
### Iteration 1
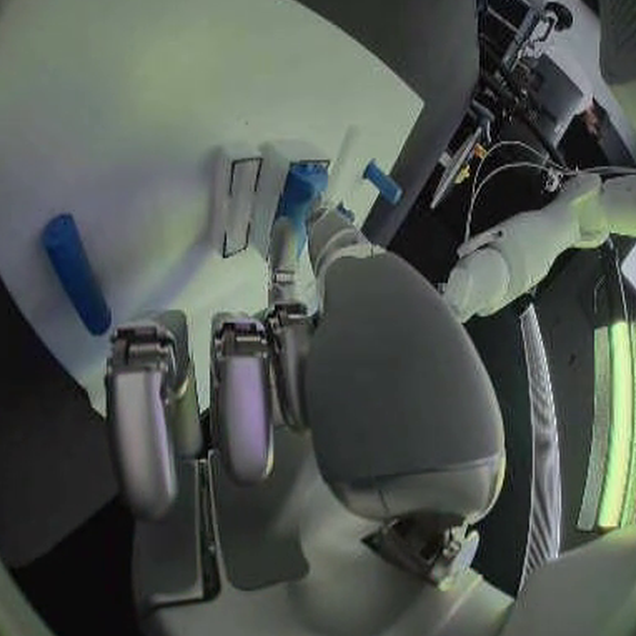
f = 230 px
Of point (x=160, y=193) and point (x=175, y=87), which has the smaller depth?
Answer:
point (x=175, y=87)
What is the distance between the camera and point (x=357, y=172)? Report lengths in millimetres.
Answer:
about 212mm
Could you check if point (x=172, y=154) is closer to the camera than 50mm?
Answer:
nope
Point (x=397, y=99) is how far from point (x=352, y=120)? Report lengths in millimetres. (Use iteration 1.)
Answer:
about 76mm
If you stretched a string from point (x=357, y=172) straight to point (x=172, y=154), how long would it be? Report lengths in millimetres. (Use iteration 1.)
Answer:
about 185mm

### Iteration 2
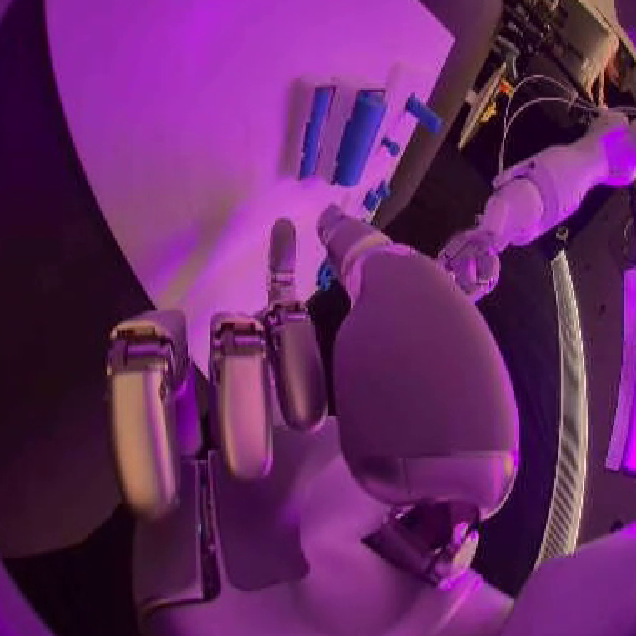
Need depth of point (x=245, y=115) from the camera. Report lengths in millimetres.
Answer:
about 92mm
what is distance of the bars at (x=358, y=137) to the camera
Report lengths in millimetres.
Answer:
about 133mm
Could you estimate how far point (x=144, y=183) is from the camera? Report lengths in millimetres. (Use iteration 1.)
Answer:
about 74mm
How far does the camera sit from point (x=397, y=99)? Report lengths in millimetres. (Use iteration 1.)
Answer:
about 174mm
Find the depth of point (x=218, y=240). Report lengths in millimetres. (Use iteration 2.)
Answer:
about 137mm
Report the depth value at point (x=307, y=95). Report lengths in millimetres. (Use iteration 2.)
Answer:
about 100mm
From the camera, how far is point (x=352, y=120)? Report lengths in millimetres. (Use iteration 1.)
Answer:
about 152mm
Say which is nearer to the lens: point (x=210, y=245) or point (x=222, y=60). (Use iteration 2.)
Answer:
point (x=222, y=60)
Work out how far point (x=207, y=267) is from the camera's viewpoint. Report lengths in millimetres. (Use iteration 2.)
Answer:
about 144mm
